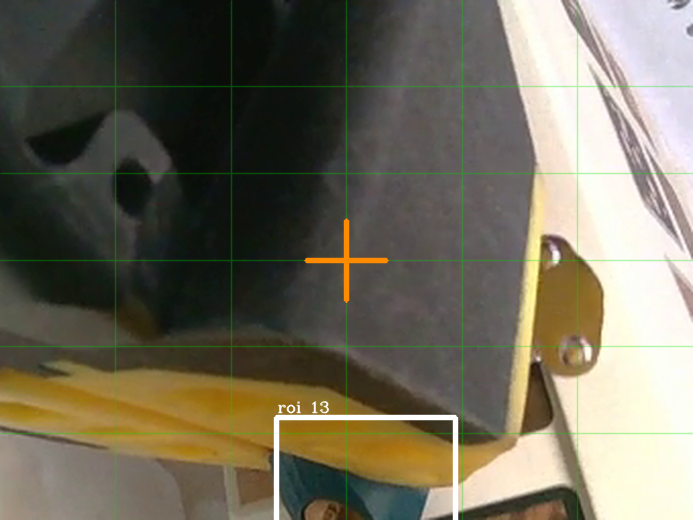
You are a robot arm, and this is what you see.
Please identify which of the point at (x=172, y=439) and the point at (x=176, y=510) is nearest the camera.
The point at (x=172, y=439).
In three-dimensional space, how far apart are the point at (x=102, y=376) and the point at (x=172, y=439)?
1.2 inches.
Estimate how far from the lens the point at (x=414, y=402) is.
2.2 inches.
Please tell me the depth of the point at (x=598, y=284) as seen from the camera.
4.7 inches.
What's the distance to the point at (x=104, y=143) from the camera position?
1.5 inches.
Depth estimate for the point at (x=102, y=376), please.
2.1 inches.
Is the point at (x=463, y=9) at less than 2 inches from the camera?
No.
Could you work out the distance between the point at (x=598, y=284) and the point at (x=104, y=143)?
3.7 inches.
